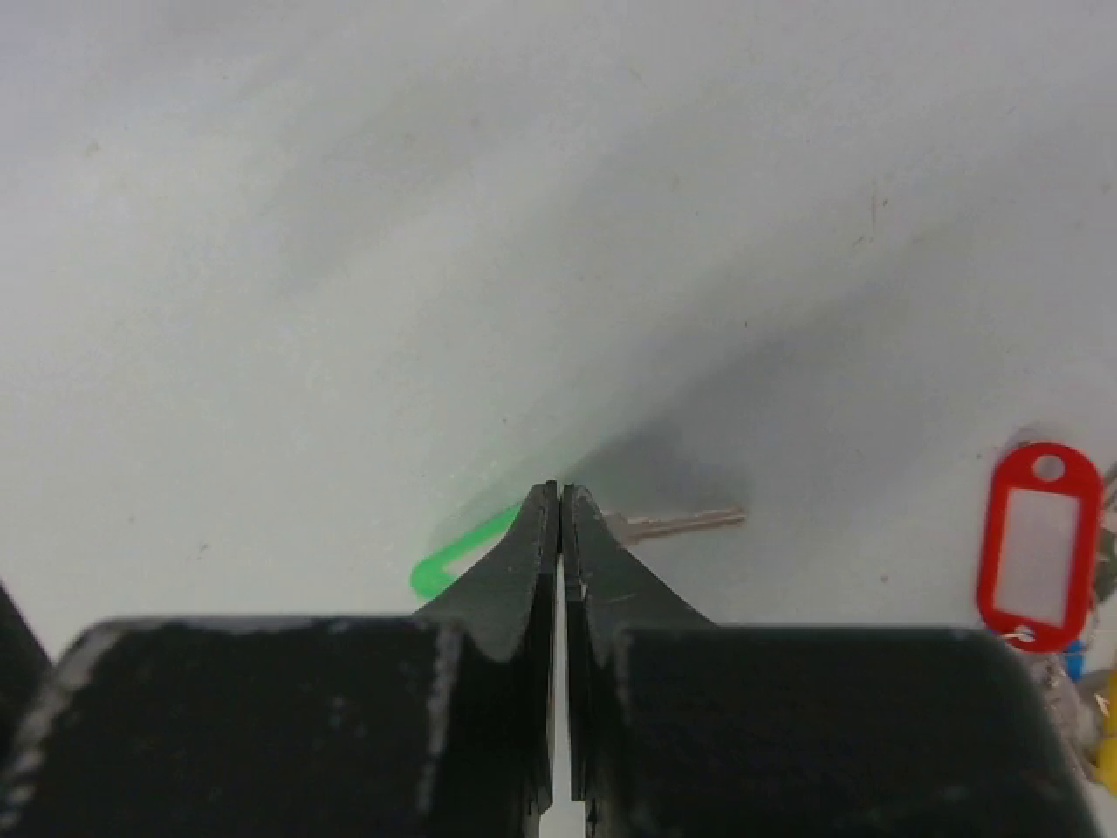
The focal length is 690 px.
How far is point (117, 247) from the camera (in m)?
0.192
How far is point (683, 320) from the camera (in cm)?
17.6
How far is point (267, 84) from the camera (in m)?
0.188
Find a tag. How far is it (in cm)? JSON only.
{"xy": [1044, 498], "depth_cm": 15.8}
